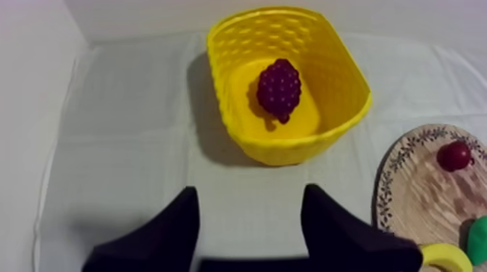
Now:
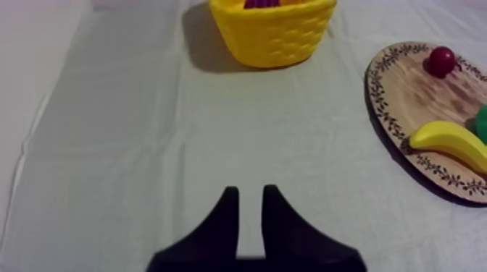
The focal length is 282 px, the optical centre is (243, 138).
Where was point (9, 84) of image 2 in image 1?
[10, 169]
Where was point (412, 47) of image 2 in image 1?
[431, 132]
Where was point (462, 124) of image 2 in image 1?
[458, 229]
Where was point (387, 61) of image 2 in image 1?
[402, 157]
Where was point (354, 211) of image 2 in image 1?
out of view
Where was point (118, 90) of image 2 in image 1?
[124, 174]
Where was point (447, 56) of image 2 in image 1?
[463, 153]
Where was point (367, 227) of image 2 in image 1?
out of view
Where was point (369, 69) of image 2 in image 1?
[383, 169]
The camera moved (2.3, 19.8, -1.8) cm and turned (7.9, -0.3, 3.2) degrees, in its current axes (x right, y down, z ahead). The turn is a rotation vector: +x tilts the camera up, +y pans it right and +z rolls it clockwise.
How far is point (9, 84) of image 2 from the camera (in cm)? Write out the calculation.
In image 1: (10, 169)
Lens distortion: too large to triangulate
Estimated depth ≈ 32.8 cm
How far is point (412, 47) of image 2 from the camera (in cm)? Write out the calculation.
In image 1: (431, 132)
Lens distortion: too large to triangulate
Estimated depth ≈ 43.5 cm
